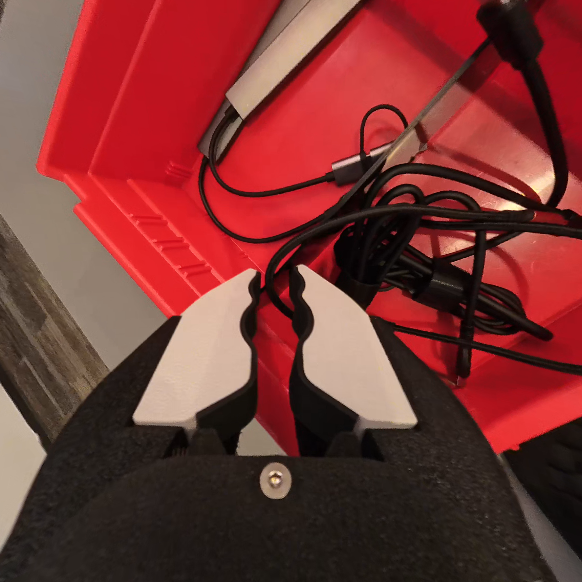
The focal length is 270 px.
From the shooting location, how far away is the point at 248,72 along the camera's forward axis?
18.5 centimetres

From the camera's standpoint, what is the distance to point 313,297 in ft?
0.344

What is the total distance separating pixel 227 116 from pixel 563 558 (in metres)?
0.393

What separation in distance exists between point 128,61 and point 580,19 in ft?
0.654

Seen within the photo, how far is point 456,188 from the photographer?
171 mm

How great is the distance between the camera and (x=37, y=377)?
175.5 cm

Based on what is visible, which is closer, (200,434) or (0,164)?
(200,434)

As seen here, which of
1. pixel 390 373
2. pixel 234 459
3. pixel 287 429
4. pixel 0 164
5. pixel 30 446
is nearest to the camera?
pixel 234 459

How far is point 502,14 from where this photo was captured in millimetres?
91

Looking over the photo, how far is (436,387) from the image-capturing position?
0.240 ft

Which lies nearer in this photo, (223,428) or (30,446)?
(223,428)

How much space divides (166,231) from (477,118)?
204mm

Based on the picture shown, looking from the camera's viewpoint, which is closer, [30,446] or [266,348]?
[266,348]

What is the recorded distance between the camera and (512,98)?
156 mm

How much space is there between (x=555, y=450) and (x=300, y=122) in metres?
0.265

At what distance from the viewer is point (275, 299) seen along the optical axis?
14.2 centimetres

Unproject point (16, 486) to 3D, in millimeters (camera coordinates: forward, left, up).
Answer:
(1637, 1717, -1223)

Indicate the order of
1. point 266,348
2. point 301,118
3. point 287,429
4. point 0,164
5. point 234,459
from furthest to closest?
point 0,164 > point 301,118 > point 266,348 > point 287,429 > point 234,459

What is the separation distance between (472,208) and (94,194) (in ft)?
0.721

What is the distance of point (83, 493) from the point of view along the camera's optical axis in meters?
0.049

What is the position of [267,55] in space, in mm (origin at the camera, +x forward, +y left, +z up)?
(179, 16, 156)

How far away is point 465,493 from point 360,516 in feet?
0.075

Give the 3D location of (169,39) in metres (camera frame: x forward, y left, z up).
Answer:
(0.146, 0.066, 0.137)
